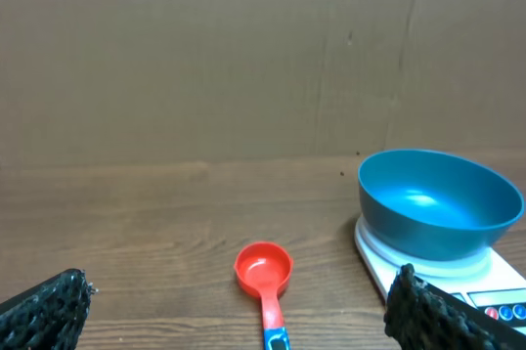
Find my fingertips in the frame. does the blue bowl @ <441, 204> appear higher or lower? higher
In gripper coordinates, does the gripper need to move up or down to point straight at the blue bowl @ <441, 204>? down
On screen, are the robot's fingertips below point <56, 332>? no
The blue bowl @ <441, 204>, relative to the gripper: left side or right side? right
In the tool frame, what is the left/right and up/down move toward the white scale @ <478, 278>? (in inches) 10.0in to the right, 7.0in down
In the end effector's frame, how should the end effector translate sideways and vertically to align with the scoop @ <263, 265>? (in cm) 2.4cm to the right, 19.5cm down
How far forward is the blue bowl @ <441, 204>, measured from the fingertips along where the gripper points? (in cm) 29.1cm
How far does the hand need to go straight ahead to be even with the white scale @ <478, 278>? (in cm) 18.6cm
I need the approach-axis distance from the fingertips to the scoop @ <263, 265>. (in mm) 225mm
